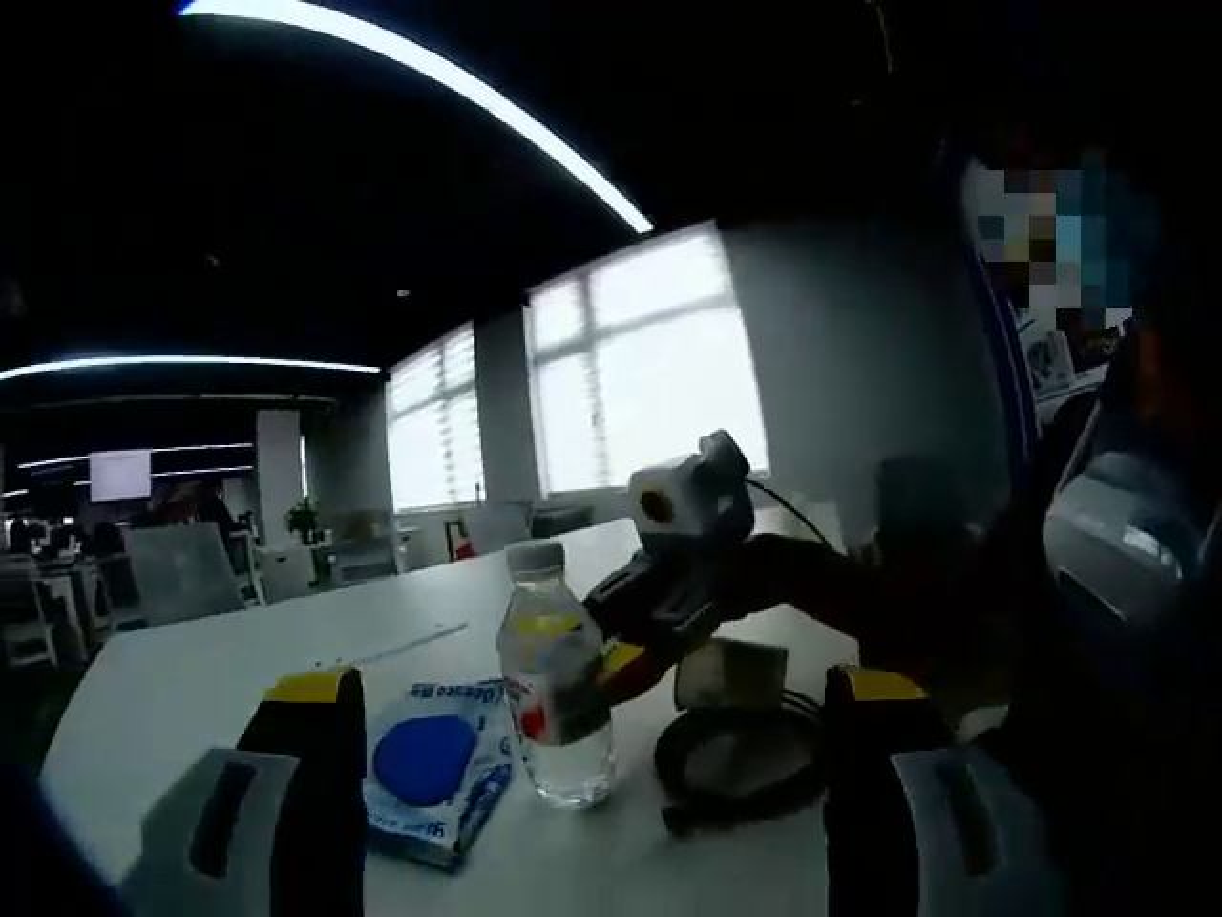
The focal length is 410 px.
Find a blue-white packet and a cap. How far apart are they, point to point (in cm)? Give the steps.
Blue-white packet: pixel (430, 698), depth: about 32.4 cm
Cap: pixel (527, 558), depth: about 20.8 cm
Difference in the image plane: about 20.9 cm
Depth difference = 32.4 - 20.8 = 11.6 cm
Total distance = sqrt(difference in the image plane^2 + depth difference^2) = sqrt(20.9^2 + 11.6^2) = 23.9 cm
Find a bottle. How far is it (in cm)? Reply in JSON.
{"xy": [548, 640], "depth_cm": 19.8}
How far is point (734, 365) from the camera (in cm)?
237.6
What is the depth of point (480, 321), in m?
3.451
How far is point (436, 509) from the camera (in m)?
3.813
